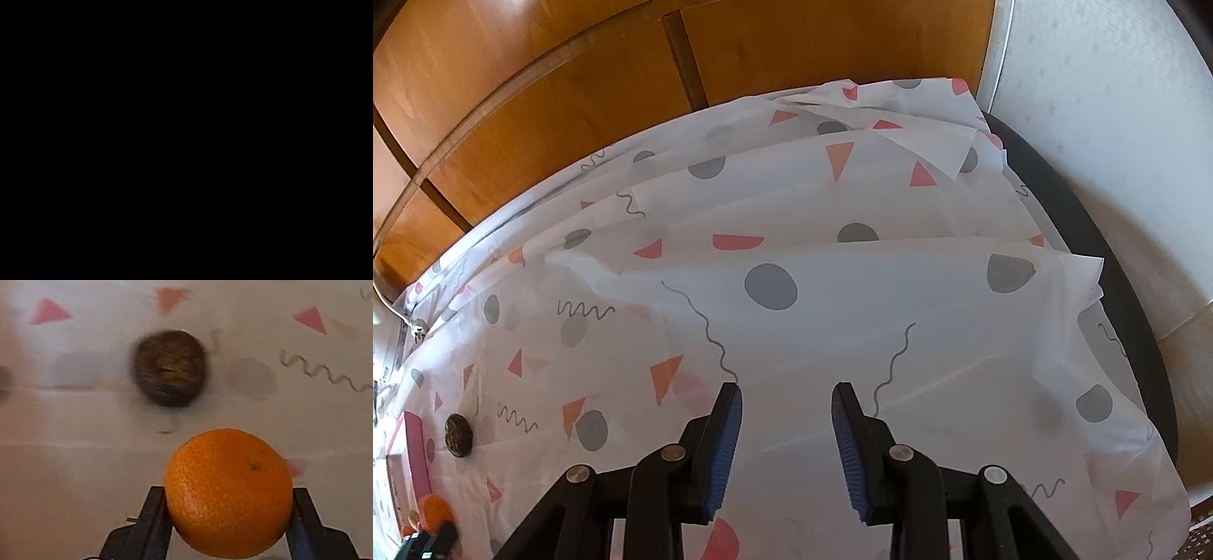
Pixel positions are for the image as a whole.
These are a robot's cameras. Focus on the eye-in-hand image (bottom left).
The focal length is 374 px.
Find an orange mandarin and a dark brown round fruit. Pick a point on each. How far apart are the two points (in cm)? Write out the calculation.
Orange mandarin: pixel (228, 492), depth ≈ 9.9 cm
Dark brown round fruit: pixel (173, 369), depth ≈ 18.9 cm
Difference in the image plane ≈ 4.9 cm
Depth difference = 18.9 - 9.9 = 9.0 cm
Total distance = √(difference in the image plane² + depth difference²) = √(4.9² + 9.0²) = 10.2 cm
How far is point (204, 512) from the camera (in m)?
0.10
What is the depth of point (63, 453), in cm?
17.1
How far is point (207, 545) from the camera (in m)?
0.10
